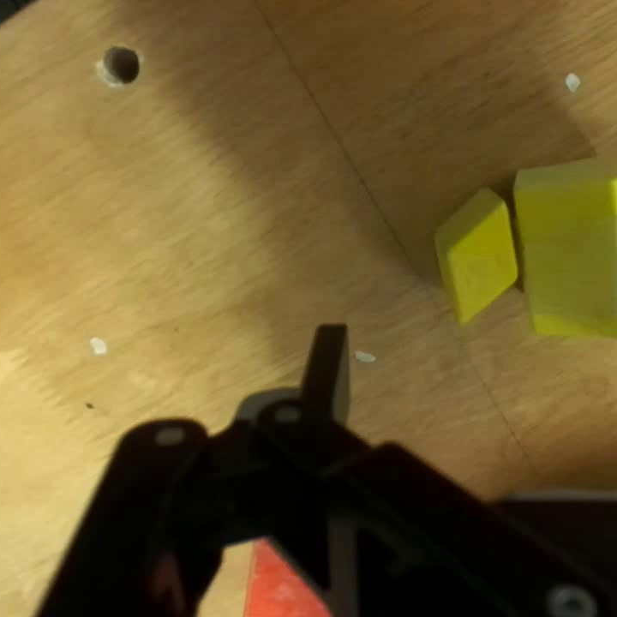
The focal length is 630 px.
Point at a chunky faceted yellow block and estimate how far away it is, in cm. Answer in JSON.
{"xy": [591, 248], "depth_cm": 15.6}
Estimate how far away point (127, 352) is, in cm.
19.3
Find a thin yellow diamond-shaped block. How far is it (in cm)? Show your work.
Pixel: (482, 261)
Edge pixels: (467, 200), (485, 308)
Size in pixels = √((485 - 467)² + (308 - 200)²) = 109 px
Real size ≈ 3.0 cm
Depth = focal length · real size / size in pixels = 630 · 3.0 / 109 = 17.3 cm
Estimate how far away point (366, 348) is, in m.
0.196
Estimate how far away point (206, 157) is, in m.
0.178
